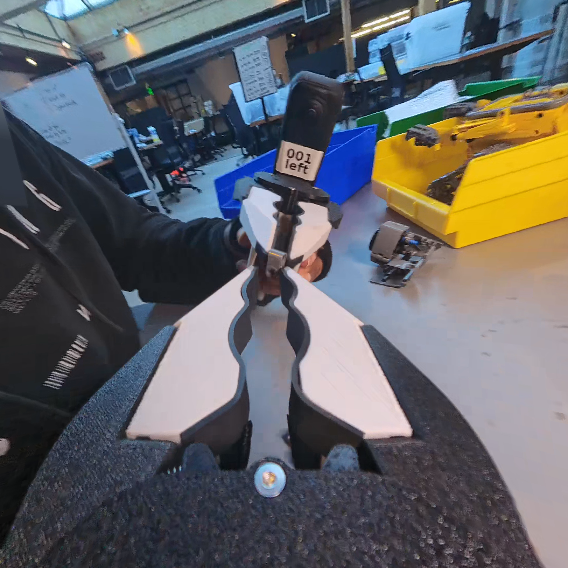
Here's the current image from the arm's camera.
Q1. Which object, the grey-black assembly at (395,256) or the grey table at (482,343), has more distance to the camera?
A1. grey-black assembly

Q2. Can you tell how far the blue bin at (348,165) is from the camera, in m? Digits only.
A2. 0.539

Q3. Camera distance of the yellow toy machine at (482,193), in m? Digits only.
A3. 0.303

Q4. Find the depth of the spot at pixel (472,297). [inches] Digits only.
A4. 10.7

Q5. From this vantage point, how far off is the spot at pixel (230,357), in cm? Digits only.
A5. 8.1

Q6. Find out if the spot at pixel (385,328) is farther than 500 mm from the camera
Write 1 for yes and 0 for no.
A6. 0

